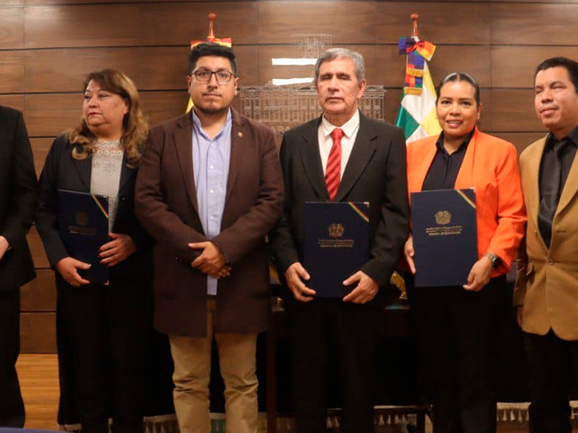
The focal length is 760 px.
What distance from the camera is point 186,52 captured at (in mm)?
5339

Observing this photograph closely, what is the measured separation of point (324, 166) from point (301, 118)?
2531 millimetres

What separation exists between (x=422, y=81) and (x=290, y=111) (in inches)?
36.5

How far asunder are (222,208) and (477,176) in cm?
89

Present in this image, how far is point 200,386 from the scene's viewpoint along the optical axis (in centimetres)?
269

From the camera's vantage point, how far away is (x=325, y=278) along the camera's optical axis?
101 inches

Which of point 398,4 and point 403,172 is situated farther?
point 398,4

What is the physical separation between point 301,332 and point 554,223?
0.92 m

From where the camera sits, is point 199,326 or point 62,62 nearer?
point 199,326

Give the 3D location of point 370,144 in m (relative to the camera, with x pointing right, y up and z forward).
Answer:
(0.28, 0.25, 2.64)

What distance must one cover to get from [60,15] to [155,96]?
870 millimetres

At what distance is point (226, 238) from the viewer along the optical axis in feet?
8.27

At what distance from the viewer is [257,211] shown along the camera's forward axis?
8.43 ft

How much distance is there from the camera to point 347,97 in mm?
2645

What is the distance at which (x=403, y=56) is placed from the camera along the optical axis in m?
5.35

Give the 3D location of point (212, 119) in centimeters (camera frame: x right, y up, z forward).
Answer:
(-27, 34, 268)

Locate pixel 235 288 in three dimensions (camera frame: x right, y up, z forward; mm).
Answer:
(-184, -247, 2609)

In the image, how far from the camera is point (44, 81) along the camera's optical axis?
5.30 metres

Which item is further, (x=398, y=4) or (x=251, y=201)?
(x=398, y=4)

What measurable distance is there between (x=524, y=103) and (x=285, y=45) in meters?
1.77

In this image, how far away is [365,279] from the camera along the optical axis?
2.54 meters
